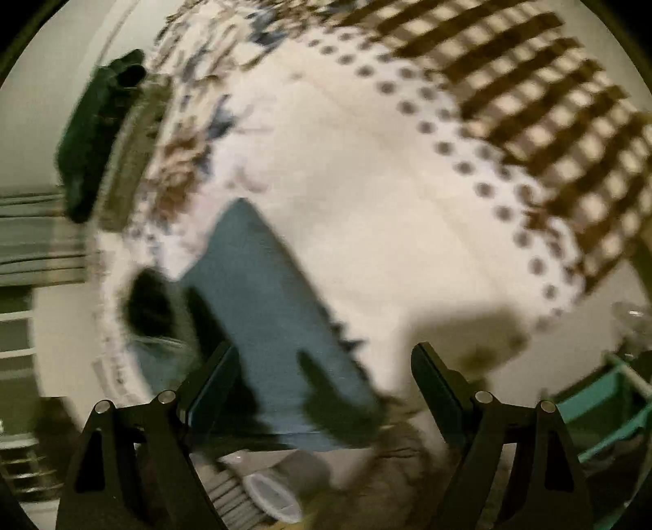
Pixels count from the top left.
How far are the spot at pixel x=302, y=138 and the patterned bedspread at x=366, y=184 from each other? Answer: about 6.0 centimetres
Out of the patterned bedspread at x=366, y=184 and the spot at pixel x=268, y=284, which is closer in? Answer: the patterned bedspread at x=366, y=184
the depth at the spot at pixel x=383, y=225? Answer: about 15.4 centimetres
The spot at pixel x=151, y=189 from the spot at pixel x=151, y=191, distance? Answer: about 0.3 centimetres
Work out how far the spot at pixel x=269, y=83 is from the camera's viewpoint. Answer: about 16.7 centimetres
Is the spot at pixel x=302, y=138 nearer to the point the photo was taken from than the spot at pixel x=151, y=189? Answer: yes
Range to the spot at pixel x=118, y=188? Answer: about 34.8 centimetres
